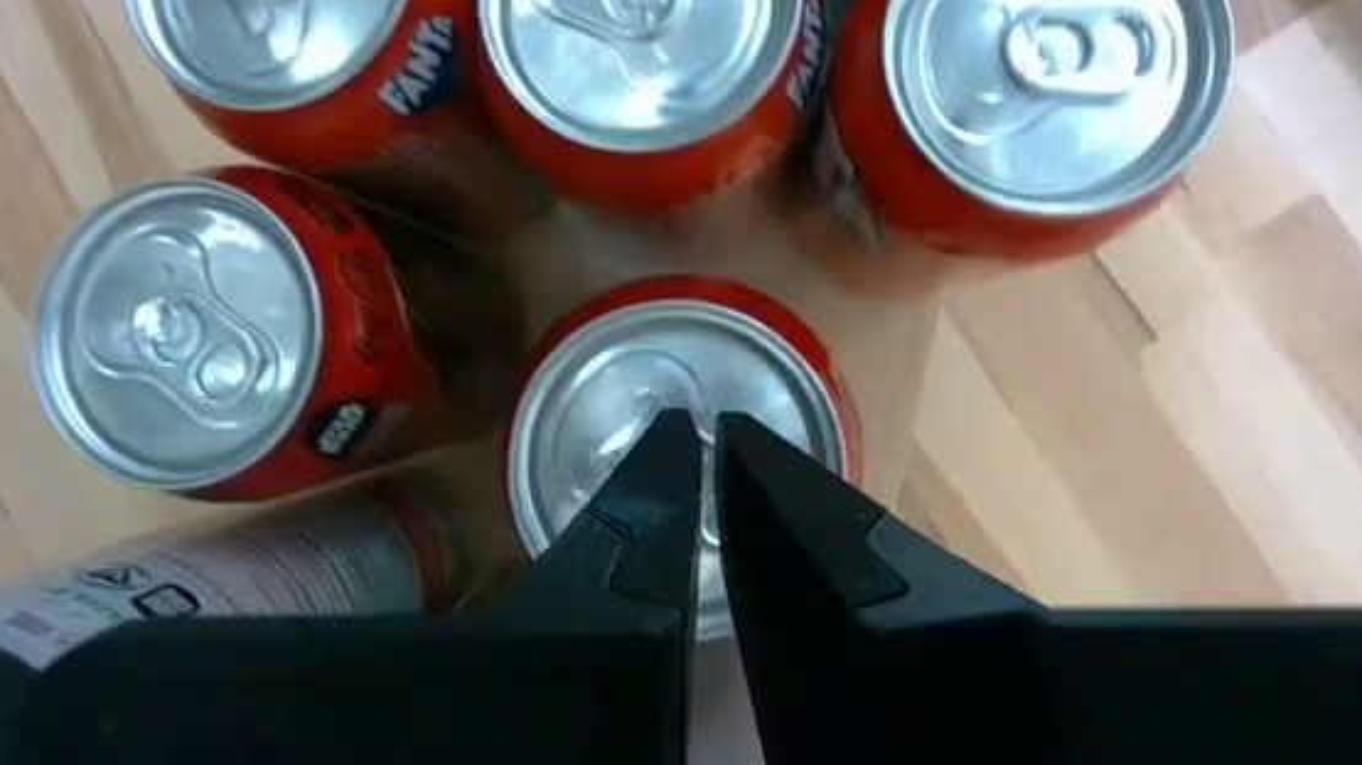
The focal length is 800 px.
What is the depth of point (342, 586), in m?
0.17
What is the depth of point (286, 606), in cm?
14.6
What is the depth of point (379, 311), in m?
0.15
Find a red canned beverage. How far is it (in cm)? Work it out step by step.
Position in the image: (264, 338)
Edge pixels: (241, 168), (306, 486)
Apparent size = sqrt((306 - 241)^2 + (486 - 168)^2) = 325 px
True size: about 5.9 cm
Distance from the camera = focal length * true size / apparent size = 800 * 5.9 / 325 = 14.5 cm
